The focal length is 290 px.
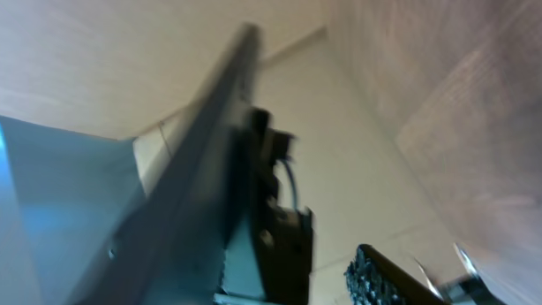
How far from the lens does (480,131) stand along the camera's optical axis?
34.2 cm

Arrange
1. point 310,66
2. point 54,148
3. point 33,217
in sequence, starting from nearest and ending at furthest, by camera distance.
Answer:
point 310,66
point 33,217
point 54,148

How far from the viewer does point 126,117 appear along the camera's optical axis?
2.799 feet

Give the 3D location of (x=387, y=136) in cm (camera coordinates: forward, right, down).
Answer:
(79.1, 32.1, -4.4)

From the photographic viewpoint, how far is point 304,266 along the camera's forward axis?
0.526 ft

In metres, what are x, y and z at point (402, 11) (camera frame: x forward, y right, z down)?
(0.361, 0.167, -0.179)

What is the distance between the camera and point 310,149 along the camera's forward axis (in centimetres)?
84.2

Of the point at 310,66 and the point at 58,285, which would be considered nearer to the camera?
the point at 310,66

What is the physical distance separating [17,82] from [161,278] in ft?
2.32

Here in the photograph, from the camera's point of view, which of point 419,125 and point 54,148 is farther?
point 54,148

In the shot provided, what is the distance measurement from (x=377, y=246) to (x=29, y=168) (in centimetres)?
177.2

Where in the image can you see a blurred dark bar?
(207,154)

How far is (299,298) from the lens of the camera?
0.484 feet

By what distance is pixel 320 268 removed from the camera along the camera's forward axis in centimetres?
79.1

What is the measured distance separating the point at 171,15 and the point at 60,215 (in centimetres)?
157.3

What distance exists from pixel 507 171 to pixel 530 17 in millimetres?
203

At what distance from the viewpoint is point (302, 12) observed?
729 millimetres

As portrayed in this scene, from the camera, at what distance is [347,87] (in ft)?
2.77
